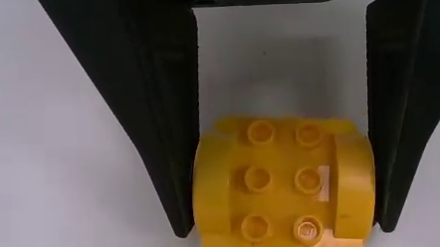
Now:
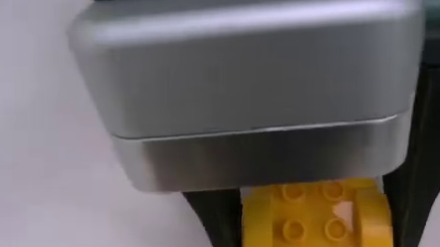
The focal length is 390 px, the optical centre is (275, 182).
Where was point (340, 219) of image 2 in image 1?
[314, 168]
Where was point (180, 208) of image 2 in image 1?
[134, 153]
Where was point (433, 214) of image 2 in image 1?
[423, 172]
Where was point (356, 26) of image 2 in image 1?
out of view
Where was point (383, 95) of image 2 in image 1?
out of view
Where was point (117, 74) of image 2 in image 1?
moved
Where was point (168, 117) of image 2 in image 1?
moved
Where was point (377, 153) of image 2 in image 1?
moved
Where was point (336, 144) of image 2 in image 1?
moved
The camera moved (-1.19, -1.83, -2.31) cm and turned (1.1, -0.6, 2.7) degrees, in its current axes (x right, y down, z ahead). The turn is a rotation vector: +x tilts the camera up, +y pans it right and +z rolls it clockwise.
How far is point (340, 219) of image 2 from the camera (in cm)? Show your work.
In image 1: (314, 168)
Lens distortion: small
Without the rotation = (314, 168) rotated by (-1.1, 0.6, -2.7) degrees = (318, 174)
Disparity in y = 174 − 219 = -45 px
Pixels from centre = 174 − 182 = -8 px
Depth = (focal length × move down − pixels from centre × move ahead) / disparity = (390 × (-1.83) − (-8) × (-2.31)) / (-45) = (-713.7 − 18.48) / (-45) = -732.18 / (-45) = 16.3 cm
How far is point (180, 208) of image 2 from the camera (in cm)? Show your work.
In image 1: (134, 153)
Lens distortion: small
Without the rotation = (134, 153) rotated by (-1.1, 0.6, -2.7) degrees = (138, 167)
Disparity in x = 138 − 180 = -42 px
Pixels from centre = 138 − 275 = -137 px
Depth = (focal length × move right − pixels from centre × move ahead) / disparity = (390 × (-1.19) − (-137) × (-2.31)) / (-42) = (-464.1 − 316.47) / (-42) = -780.57 / (-42) = 18.6 cm
